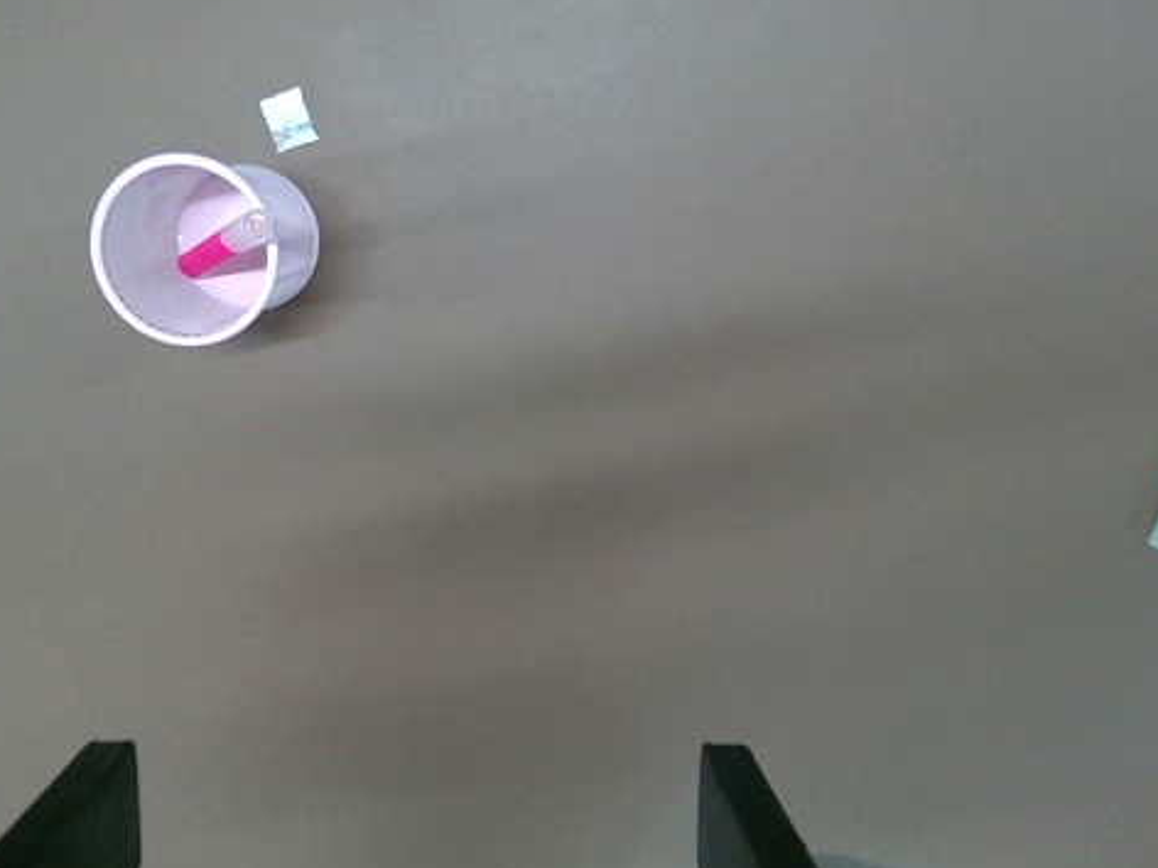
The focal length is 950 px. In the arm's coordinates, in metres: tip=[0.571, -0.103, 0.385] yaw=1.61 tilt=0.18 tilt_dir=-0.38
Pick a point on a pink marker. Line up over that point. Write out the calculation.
Pink marker: pixel (249, 231)
Going straight down, the gripper lands at: (515, 339)
Error right in the picture ≈ -0.114 m
Error up in the picture ≈ 0.072 m
Picture right, in the arm's axes = (cos(yaw), sin(yaw)) = (cos(1.61), sin(1.61)) = (-0.039, 0.999)
Picture up, in the arm's axes = (-sin(yaw), cos(yaw)) = (-0.999, -0.039)
Move = error right × picture right + error up × picture up = -0.114 × (-0.039, 0.999) + 0.072 × (-0.999, -0.039) = (-0.067, -0.117) m
Target = tip + move = (0.571, -0.103) + (-0.067, -0.117) = (0.504, -0.220) m
Length of the move = √((-0.067)² + (-0.117)²) = 0.135 m
Lined up to begin with (within 0.02 m)? 0.135 ≥ 0.02, so no
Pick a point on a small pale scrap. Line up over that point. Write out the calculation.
Small pale scrap: pixel (288, 116)
Going straight down, the gripper lands at: (515, 339)
Error right in the picture ≈ -0.123 m
Error up in the picture ≈ 0.126 m
Picture right, in the arm's axes = (cos(yaw), sin(yaw)) = (cos(1.61), sin(1.61)) = (-0.039, 0.999)
Picture up, in the arm's axes = (-sin(yaw), cos(yaw)) = (-0.999, -0.039)
Move = error right × picture right + error up × picture up = -0.123 × (-0.039, 0.999) + 0.126 × (-0.999, -0.039) = (-0.121, -0.128) m
Target = tip + move = (0.571, -0.103) + (-0.121, -0.128) = (0.450, -0.231) m
Length of the move = √((-0.121)² + (-0.128)²) = 0.176 m
Lined up to begin with (within 0.02 m)? 0.176 ≥ 0.02, so no
